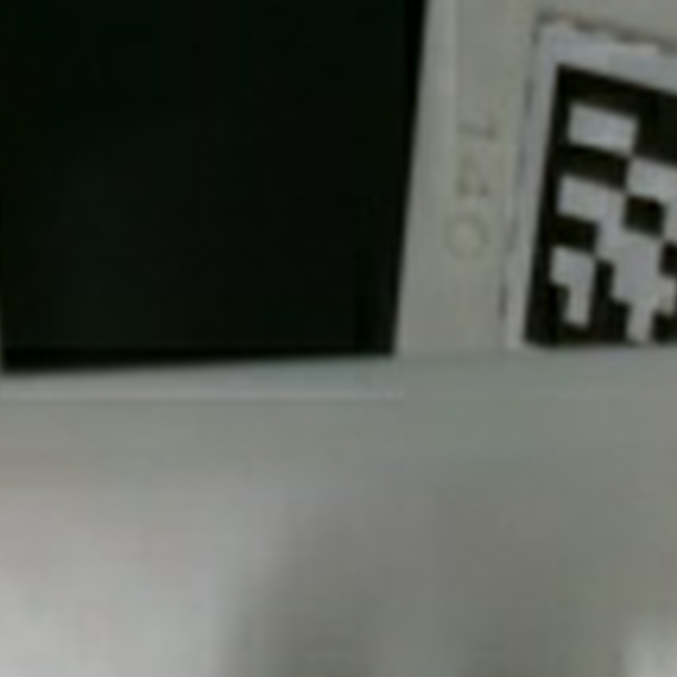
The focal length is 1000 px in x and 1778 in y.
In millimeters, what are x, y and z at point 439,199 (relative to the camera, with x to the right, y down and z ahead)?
(12, -9, 118)

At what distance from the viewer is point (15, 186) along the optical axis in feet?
0.445

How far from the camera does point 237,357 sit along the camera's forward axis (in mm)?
138

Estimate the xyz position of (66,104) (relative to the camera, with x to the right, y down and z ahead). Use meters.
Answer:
(-0.036, -0.018, 0.133)

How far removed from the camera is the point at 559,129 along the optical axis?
11.6cm

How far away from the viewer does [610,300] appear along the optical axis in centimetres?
11.9

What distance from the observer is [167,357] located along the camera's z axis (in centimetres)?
13.9

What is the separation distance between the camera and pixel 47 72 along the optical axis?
0.435 ft

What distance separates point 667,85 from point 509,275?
0.022 meters

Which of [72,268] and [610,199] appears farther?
[72,268]

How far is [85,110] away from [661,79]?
7.3 centimetres

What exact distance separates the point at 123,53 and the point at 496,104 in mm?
50

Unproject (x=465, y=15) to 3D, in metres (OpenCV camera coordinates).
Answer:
(0.015, -0.021, 0.114)

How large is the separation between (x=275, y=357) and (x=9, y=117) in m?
0.040

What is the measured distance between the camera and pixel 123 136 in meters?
0.133

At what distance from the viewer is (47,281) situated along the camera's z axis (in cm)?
13.8

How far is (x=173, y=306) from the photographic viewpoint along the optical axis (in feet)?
0.451

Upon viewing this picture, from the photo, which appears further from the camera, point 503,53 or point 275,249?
point 275,249
